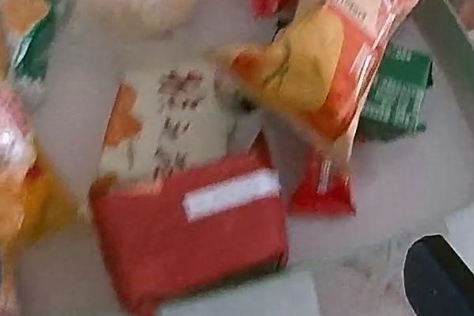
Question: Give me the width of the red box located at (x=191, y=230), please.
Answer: I'd estimate 42 mm.

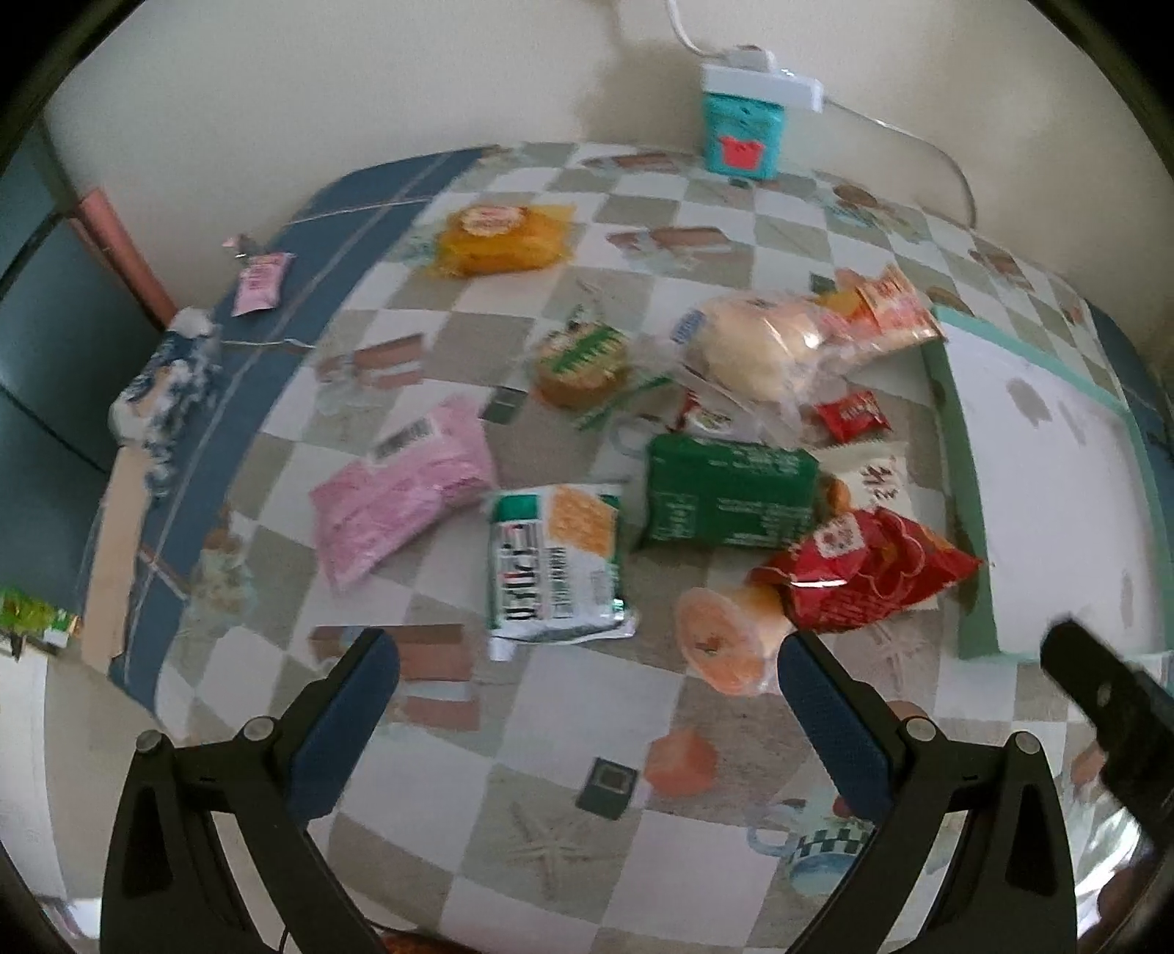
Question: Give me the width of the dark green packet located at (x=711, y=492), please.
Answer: I'd estimate 44 mm.

